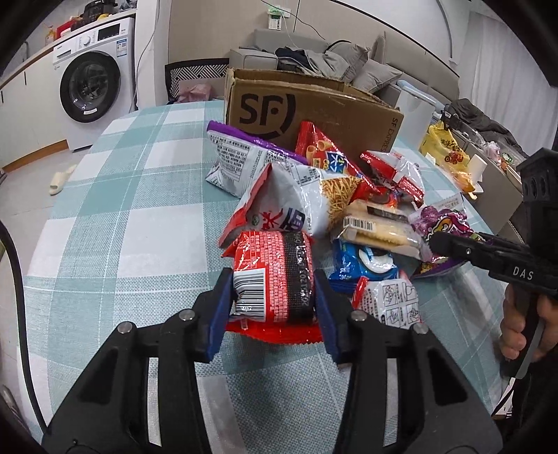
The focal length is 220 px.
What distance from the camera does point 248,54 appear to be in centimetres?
107.2

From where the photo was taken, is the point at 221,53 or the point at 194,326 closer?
the point at 194,326

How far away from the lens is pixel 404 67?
181.4cm

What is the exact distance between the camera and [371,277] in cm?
16.5

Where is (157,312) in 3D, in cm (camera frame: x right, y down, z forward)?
(-9.6, 7.7, 14.7)

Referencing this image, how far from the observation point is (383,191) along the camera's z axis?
0.24 metres

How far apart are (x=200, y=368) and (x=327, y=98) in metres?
0.29

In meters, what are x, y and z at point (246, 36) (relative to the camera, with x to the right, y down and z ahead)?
(-0.256, -1.735, 1.473)

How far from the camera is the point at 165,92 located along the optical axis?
5.192 feet

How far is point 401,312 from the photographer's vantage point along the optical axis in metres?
0.14

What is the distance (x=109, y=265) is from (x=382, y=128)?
375 millimetres

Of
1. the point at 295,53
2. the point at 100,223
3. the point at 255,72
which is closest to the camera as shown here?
the point at 100,223

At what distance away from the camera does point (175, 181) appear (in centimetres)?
26.8

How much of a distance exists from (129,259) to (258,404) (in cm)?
17.3

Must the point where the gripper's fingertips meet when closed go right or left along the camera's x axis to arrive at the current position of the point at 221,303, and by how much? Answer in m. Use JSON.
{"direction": "left", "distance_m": 0.022}

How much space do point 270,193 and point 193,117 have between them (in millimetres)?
393

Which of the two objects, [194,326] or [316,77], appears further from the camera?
[316,77]

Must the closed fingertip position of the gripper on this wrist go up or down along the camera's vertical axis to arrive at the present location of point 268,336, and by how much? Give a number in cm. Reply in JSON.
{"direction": "down", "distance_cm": 2.8}

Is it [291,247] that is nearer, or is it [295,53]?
[291,247]

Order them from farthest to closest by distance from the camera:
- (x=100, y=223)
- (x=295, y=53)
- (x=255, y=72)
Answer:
1. (x=295, y=53)
2. (x=255, y=72)
3. (x=100, y=223)

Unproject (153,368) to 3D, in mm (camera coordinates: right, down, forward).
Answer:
(-88, 109, 111)

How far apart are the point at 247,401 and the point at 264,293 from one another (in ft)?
0.30

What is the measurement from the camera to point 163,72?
1405 mm

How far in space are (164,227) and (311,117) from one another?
0.690 feet

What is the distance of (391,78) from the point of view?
1.49 meters

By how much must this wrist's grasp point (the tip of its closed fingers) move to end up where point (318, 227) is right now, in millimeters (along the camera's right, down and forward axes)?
(37, -29, 41)

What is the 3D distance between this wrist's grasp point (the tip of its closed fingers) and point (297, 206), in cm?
5.7
